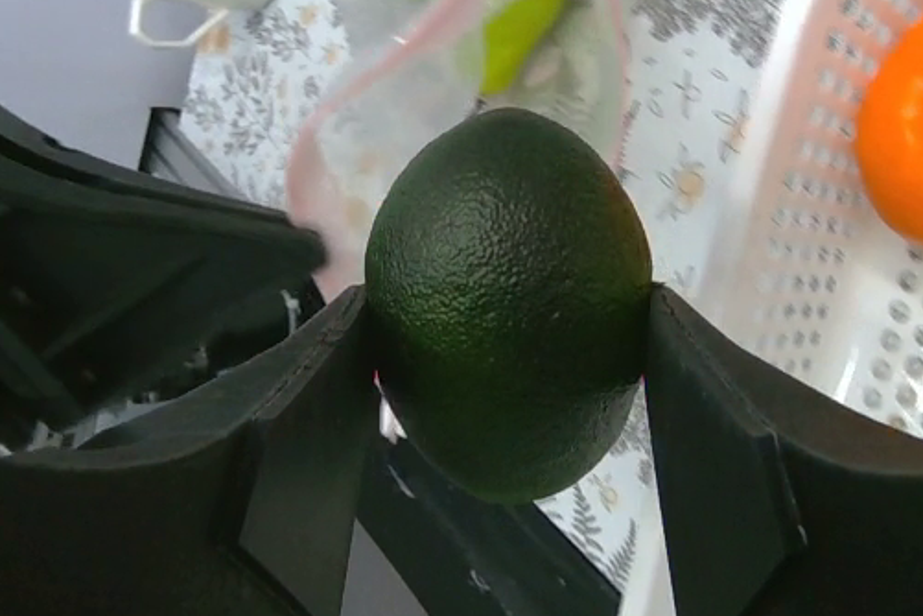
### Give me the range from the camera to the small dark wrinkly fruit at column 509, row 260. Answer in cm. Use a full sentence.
The small dark wrinkly fruit at column 509, row 260 is at a depth of 12.0 centimeters.

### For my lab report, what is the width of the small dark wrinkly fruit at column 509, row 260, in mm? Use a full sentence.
The small dark wrinkly fruit at column 509, row 260 measures 51 millimeters across.

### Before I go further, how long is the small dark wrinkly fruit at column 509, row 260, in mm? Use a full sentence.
From one end to the other, the small dark wrinkly fruit at column 509, row 260 is roughly 72 millimeters.

